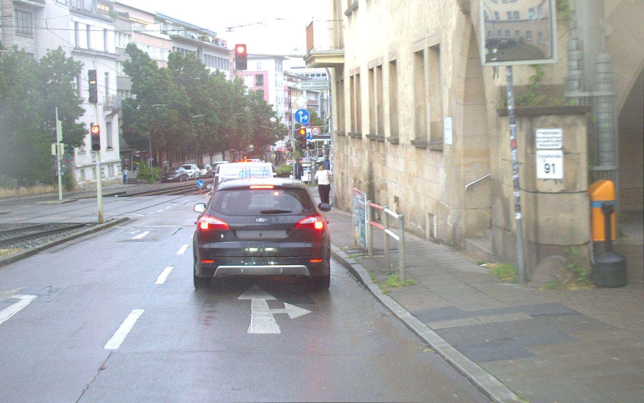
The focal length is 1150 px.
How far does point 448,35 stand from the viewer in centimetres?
2034

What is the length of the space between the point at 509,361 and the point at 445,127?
12313 mm

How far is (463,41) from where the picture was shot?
62.4ft

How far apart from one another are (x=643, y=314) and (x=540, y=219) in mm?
2504

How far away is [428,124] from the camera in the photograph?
2314cm

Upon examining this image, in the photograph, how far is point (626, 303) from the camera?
41.4 ft

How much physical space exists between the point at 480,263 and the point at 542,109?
12.0ft

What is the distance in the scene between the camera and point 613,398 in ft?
25.6

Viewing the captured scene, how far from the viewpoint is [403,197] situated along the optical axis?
27.0 m

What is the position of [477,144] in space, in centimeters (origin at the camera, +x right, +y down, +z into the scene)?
(259, -85, 1886)

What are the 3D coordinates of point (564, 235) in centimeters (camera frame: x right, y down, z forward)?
(293, 46, 1376)

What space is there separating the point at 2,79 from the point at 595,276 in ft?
204

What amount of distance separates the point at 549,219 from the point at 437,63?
8158 mm

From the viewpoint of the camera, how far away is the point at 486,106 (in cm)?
1864

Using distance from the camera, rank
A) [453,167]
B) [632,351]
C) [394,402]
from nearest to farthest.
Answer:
[394,402] → [632,351] → [453,167]

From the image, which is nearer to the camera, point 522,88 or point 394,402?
point 394,402

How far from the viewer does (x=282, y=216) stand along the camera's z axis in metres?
14.2

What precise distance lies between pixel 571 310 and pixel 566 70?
10.6 feet

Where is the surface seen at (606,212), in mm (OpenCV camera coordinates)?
(3441, 178, 13805)

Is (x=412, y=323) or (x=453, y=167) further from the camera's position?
(x=453, y=167)

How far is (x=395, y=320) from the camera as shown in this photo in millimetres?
12737

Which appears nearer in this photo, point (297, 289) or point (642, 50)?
point (297, 289)

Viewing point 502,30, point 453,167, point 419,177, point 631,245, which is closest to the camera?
point 502,30
